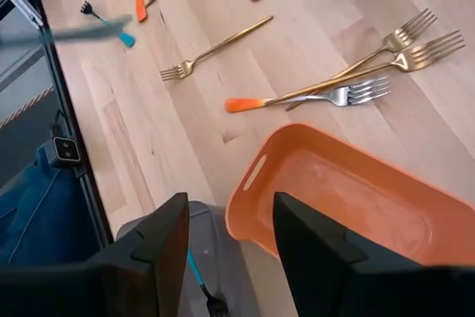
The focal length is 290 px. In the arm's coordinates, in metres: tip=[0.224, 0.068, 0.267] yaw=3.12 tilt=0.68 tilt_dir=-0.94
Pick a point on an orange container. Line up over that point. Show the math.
Orange container: at (402, 212)
Where the gripper would land: (313, 205)
Error right in the image ≈ 0.092 m
Error up in the image ≈ -0.007 m
Image right, in the arm's axes = (cos(yaw), sin(yaw)) = (cos(3.12), sin(3.12)) = (-1.000, 0.022)
Image up, in the arm's axes = (-sin(yaw), cos(yaw)) = (-0.022, -1.000)
Move = error right × image right + error up × image up = 0.092 × (-1.000, 0.022) + (-0.007) × (-0.022, -1.000) = (-0.092, 0.009) m
Target = tip + move = (0.224, 0.068) + (-0.092, 0.009) = (0.132, 0.077) m
Distance to move = √((-0.092)² + 0.009²) = 0.092 m
Lined up before moving (within 0.02 m)? 0.092 ≥ 0.02, so no
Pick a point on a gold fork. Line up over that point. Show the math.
Gold fork: at (183, 70)
Where the gripper would land: (313, 205)
Error right in the image ≈ -0.182 m
Error up in the image ≈ 0.210 m
Image right, in the arm's axes = (cos(yaw), sin(yaw)) = (cos(3.12), sin(3.12)) = (-1.000, 0.022)
Image up, in the arm's axes = (-sin(yaw), cos(yaw)) = (-0.022, -1.000)
Move = error right × image right + error up × image up = -0.182 × (-1.000, 0.022) + 0.210 × (-0.022, -1.000) = (0.177, -0.214) m
Target = tip + move = (0.224, 0.068) + (0.177, -0.214) = (0.401, -0.146) m
Distance to move = √(0.177² + (-0.214)²) = 0.278 m
Lined up before moving (within 0.02 m)? 0.278 ≥ 0.02, so no
